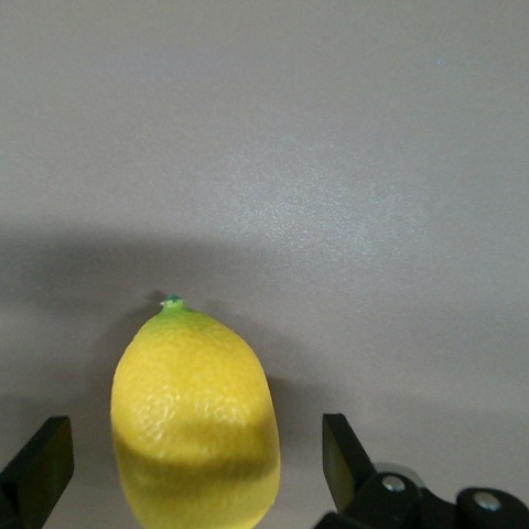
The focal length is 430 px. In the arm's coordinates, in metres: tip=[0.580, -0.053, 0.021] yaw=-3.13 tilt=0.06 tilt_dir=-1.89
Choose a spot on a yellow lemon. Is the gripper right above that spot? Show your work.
Yellow lemon: pixel (195, 424)
Spot straight below the gripper: (198, 421)
Error right in the image ≈ 0.000 m
Error up in the image ≈ 0.013 m
Image right, in the arm's axes = (cos(yaw), sin(yaw)) = (cos(-3.13), sin(-3.13)) = (-1.000, -0.012)
Image up, in the arm's axes = (-sin(yaw), cos(yaw)) = (0.012, -1.000)
Move = error right × image right + error up × image up = 0.000 × (-1.000, -0.012) + 0.013 × (0.012, -1.000) = (0.000, -0.013) m
Goal = tip + move = (0.580, -0.053) + (0.000, -0.013) = (0.580, -0.066) m
Distance to move = √(0.000² + (-0.013)²) = 0.013 m
Lined up (within 0.02 m)? 0.013 < 0.02, so yes
